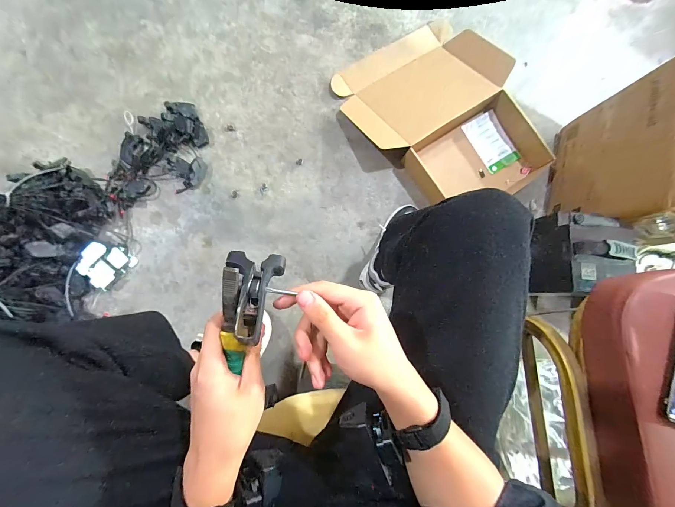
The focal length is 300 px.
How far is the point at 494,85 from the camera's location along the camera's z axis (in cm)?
87.3

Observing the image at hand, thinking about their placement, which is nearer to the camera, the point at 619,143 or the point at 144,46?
the point at 619,143

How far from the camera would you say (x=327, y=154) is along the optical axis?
0.871m

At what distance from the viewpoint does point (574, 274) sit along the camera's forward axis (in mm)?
635

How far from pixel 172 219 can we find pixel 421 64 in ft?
2.873

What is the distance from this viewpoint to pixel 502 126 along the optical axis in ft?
3.090

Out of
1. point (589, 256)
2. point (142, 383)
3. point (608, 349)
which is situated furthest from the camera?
point (589, 256)

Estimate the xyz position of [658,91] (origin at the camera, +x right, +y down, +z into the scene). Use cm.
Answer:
(73.2, -37.0, 67.7)

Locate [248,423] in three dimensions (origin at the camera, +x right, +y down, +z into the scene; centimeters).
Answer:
(-8.0, 15.3, 26.6)

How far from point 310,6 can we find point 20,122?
890 millimetres

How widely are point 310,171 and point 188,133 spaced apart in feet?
1.115

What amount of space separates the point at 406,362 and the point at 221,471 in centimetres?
18.6

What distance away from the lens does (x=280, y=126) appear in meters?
0.868

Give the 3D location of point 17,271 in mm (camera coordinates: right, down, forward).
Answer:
(-746, 41, 691)

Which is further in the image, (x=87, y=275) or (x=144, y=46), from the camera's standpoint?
(x=144, y=46)

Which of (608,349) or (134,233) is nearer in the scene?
(608,349)

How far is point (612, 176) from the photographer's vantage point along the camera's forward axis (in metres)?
0.737

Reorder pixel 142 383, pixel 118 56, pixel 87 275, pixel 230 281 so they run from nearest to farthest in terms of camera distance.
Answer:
pixel 230 281, pixel 142 383, pixel 87 275, pixel 118 56

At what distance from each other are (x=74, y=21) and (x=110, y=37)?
11.4 cm

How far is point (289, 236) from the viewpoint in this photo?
824 mm

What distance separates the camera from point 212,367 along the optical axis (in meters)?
0.258

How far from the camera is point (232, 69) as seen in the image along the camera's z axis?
2.864 ft

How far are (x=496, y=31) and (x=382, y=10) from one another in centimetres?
39.3
